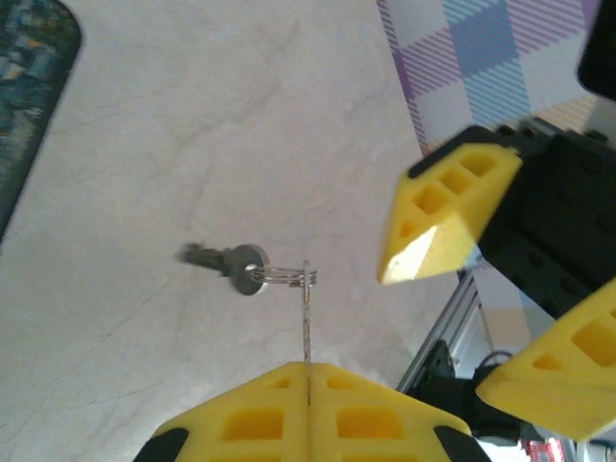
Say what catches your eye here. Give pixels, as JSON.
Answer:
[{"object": "slim silvery key", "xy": [306, 325]}]

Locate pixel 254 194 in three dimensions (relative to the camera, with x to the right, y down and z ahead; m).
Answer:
(-0.049, -0.033, 0.366)

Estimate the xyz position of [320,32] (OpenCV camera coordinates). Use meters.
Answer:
(0.015, -0.248, 0.493)

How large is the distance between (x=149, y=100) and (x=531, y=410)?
301 mm

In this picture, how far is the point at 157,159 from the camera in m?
0.294

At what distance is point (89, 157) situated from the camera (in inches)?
10.09

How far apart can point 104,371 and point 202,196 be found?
0.476 feet

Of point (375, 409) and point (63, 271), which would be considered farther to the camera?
point (63, 271)

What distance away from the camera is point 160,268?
0.283m

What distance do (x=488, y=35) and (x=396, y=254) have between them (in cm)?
64.6

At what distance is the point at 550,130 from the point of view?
155 millimetres

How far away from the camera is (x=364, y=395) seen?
73mm

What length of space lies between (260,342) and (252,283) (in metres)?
0.054

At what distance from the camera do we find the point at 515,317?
2.504ft

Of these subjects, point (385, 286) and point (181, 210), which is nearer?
point (181, 210)

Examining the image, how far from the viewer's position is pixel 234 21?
37.9cm

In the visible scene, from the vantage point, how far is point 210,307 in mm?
310

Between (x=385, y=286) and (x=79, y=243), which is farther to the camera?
(x=385, y=286)
